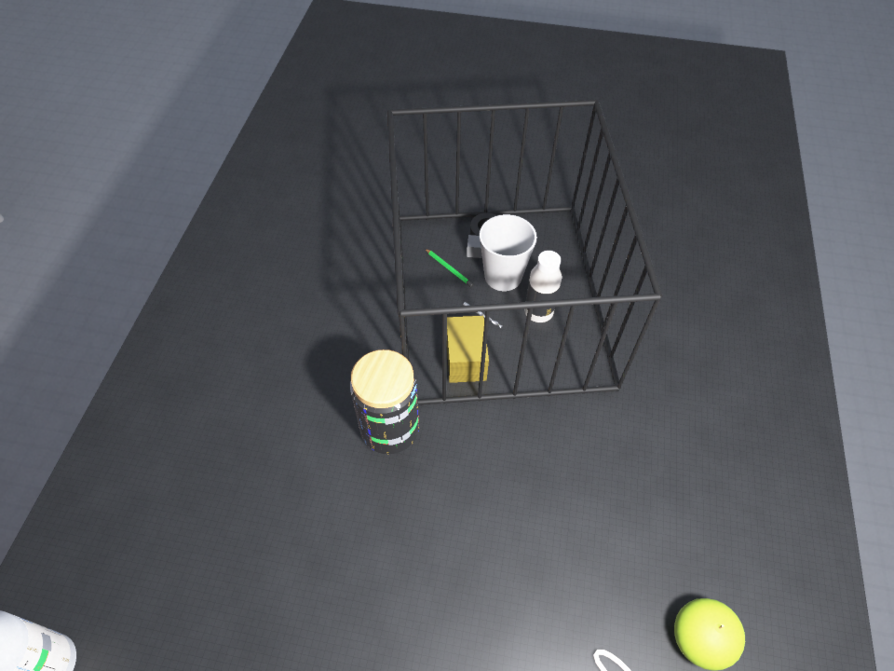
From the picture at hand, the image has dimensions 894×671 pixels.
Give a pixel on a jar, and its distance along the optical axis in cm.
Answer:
[386,401], 75.9 cm

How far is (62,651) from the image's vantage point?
0.71 meters

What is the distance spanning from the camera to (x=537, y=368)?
3.111 feet

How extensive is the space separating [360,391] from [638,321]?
456 mm

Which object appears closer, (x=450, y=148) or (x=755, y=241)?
(x=755, y=241)

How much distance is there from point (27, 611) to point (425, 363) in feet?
1.84

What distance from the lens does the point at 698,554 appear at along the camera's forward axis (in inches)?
31.70

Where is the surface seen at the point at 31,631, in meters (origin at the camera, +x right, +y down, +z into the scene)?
(-0.414, 0.294, 0.664)

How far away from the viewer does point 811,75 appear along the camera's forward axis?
7.901ft

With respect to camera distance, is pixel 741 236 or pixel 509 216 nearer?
pixel 509 216

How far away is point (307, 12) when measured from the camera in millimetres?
1441

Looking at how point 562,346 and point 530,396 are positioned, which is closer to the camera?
point 562,346

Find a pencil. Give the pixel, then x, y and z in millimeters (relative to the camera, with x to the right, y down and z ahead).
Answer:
[450, 268], at (5, -104, 1041)

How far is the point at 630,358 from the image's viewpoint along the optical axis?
85.7cm

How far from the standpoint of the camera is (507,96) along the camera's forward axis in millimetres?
1287

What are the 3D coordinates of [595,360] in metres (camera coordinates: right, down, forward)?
(0.190, 0.032, 0.852)

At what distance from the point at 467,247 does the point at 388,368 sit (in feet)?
1.08

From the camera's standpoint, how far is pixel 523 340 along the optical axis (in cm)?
80.0

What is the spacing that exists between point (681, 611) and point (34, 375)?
163.8cm
